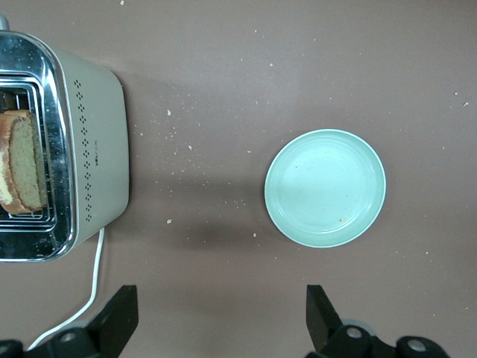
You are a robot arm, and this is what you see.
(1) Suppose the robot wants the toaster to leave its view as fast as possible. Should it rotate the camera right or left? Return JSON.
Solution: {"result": "right"}
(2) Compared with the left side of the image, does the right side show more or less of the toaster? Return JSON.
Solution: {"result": "less"}
